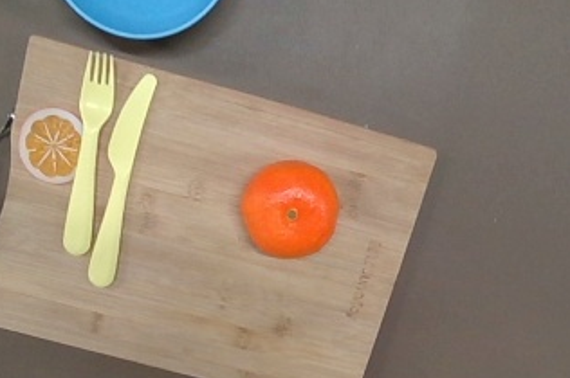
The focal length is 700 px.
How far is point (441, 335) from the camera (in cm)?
61.2
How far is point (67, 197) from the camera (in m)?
0.56
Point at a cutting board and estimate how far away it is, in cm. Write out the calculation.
Location: (199, 306)
Edge pixels: (9, 179), (395, 278)
Size in pixels = √((395 − 9)² + (278 − 179)²) = 398 px
True size ≈ 32.5 cm
Depth = focal length × true size ÷ size in pixels = 700 × 32.5 ÷ 398 = 57.2 cm
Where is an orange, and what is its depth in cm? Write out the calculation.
Location: (291, 204)
Edge pixels: (242, 208), (338, 208)
Size in pixels = 338 − 242 = 96 px
True size ≈ 7.1 cm
Depth = focal length × true size ÷ size in pixels = 700 × 7.1 ÷ 96 = 51.8 cm
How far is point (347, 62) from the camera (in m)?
0.55
